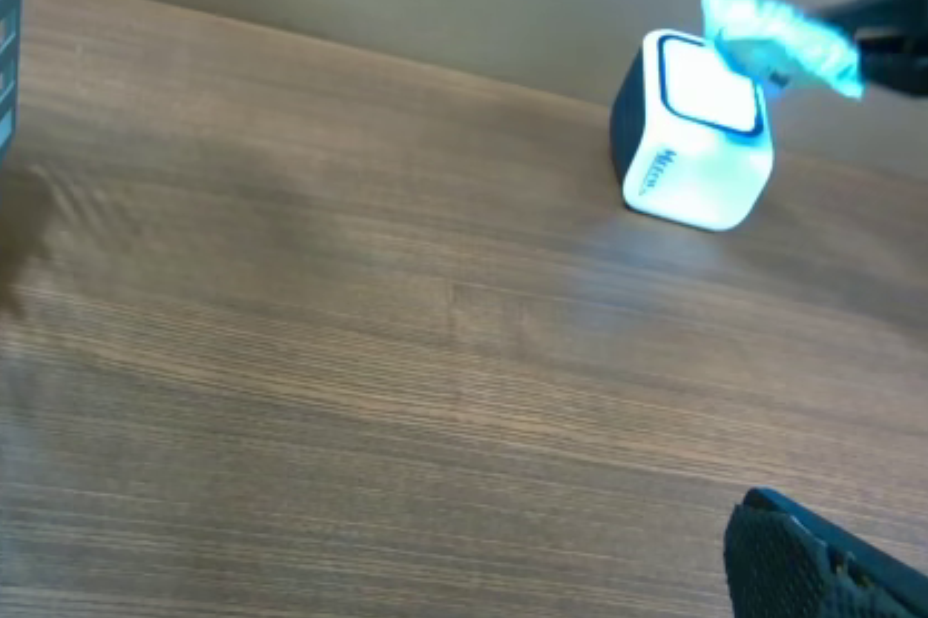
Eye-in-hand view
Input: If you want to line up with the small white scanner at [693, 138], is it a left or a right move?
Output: right
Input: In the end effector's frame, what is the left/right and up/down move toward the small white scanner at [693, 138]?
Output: right: 8.3 inches, down: 2.0 inches
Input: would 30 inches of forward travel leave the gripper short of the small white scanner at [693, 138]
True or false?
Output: false
